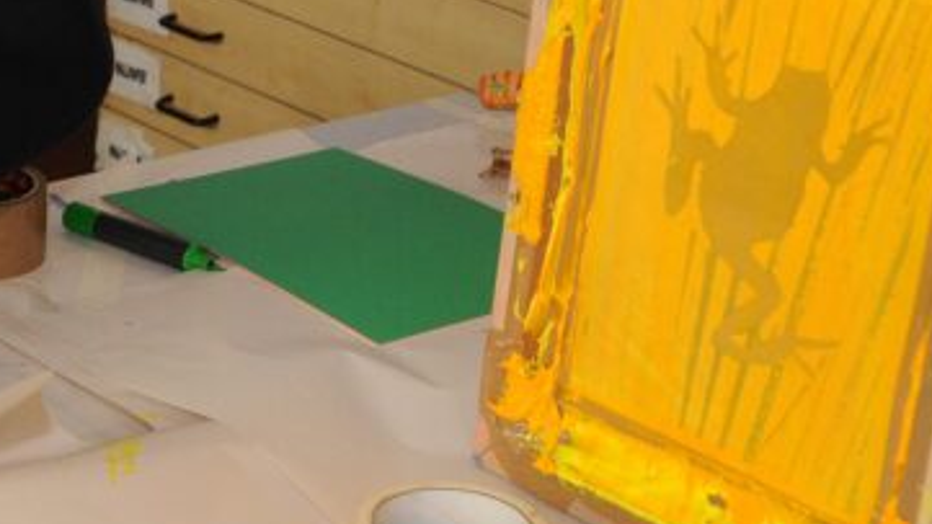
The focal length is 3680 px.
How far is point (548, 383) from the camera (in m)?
2.129
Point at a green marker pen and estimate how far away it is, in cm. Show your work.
Pixel: (138, 238)
Opposite edges: (60, 212), (223, 264)
Span in the image = √((223 - 60)² + (264 - 212)²) = 171 px
Real span ≈ 11.5 cm
Depth = focal length · real span / span in the image = 3680 · 11.5 / 171 = 247.5 cm
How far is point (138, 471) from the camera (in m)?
2.131
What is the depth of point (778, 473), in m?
2.006
